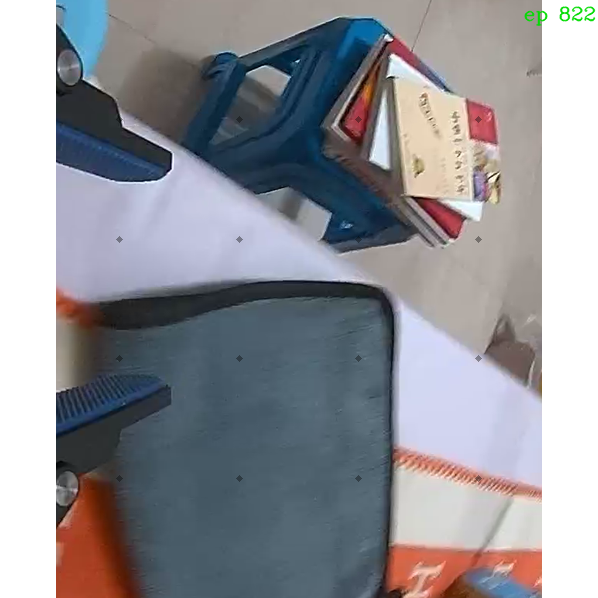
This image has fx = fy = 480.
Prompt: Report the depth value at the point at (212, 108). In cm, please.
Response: 82.8

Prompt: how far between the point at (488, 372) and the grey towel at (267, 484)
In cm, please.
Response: 22.8

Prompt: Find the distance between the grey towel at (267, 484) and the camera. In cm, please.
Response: 26.0

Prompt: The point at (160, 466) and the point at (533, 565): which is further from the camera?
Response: point at (533, 565)

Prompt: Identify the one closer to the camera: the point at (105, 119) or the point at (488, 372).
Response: point at (105, 119)

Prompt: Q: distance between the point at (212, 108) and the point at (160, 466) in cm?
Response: 75.6

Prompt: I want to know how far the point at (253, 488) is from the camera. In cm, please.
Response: 25.4

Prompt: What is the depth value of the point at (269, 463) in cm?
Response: 25.9

